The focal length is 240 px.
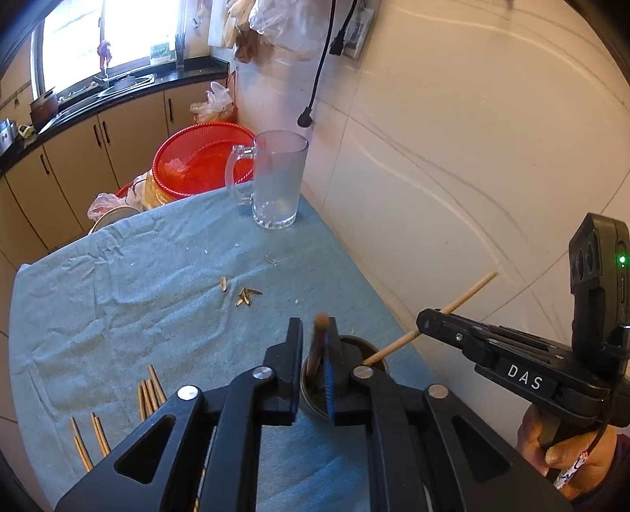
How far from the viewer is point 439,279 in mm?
392

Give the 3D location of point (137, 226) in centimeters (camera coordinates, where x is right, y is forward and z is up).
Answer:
(-32.0, 35.4, 6.5)

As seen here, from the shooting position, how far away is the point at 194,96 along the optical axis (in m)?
0.91

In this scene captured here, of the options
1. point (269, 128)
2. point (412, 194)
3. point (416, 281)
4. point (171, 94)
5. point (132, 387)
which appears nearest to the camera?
point (132, 387)

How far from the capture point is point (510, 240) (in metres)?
0.25

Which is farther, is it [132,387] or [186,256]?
[186,256]

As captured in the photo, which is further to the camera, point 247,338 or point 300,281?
point 300,281

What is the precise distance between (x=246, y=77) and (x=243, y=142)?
0.37 metres

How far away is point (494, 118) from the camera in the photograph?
204mm

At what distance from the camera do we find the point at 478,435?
0.04 m

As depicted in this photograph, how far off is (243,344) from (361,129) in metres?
0.43

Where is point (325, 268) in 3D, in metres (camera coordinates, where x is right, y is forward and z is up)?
(0.020, 0.384, -0.009)

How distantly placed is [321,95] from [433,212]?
374mm

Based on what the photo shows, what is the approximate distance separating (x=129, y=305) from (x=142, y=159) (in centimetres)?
117.4

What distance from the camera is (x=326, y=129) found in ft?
1.66

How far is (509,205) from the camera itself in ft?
0.78

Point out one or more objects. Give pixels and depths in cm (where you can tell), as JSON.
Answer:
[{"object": "glass mug", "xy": [277, 184]}, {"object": "dark round metal cup", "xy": [368, 347], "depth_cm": 21.5}, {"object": "teal cloth", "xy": [157, 299], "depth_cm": 29.3}, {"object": "tiled wall", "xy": [472, 157], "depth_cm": 26.1}, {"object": "brown chopstick", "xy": [315, 352]}, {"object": "red basket", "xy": [196, 157], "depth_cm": 72.1}]

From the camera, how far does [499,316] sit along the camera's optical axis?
0.969 feet
